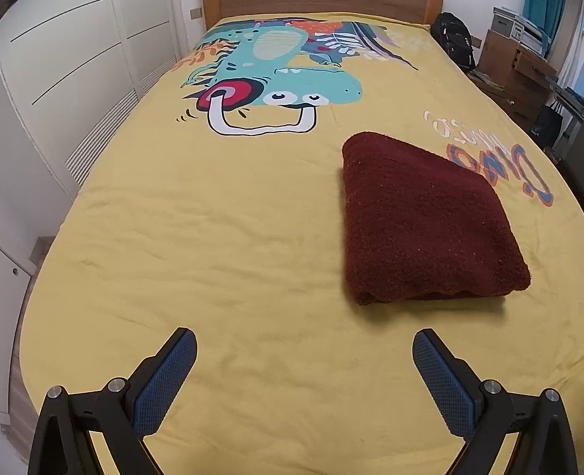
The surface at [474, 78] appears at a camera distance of 46 inches.
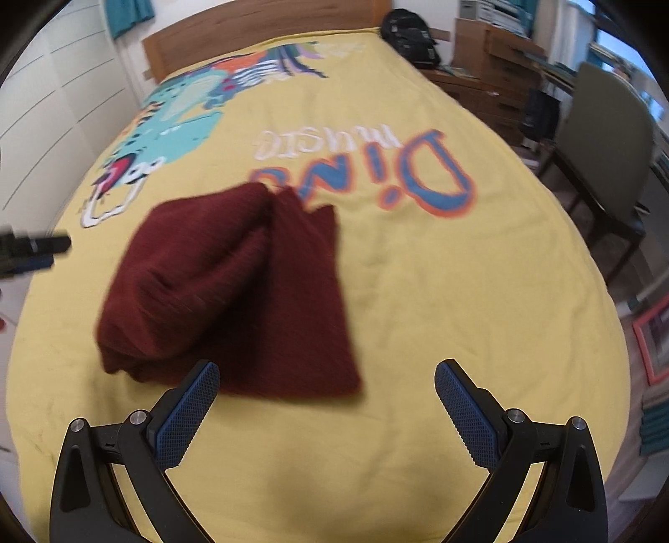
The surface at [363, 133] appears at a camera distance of 17 inches.
